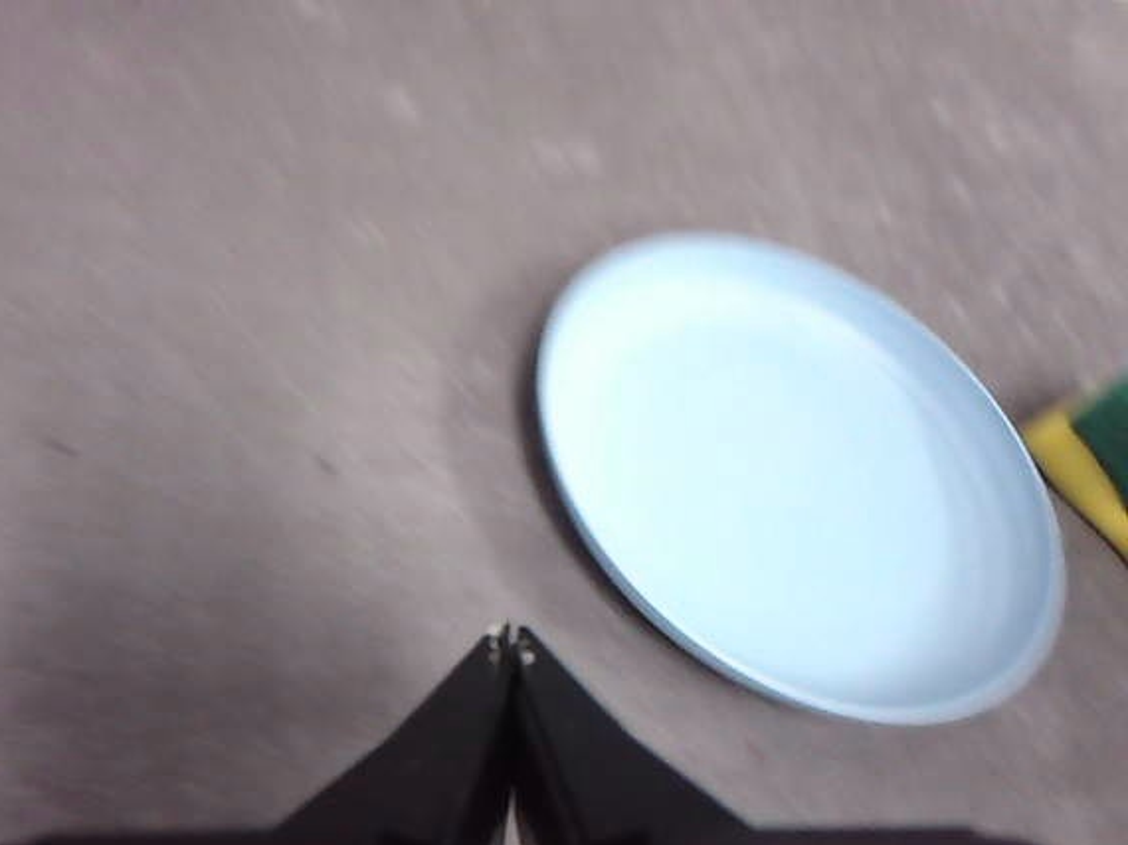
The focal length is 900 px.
measured depth of the sponge: 38.1 centimetres
the plate width estimate: 19.7 centimetres
depth to the plate: 33.3 centimetres
distance between the sponge at (1077, 444) and the plate at (786, 469): 14.5 centimetres
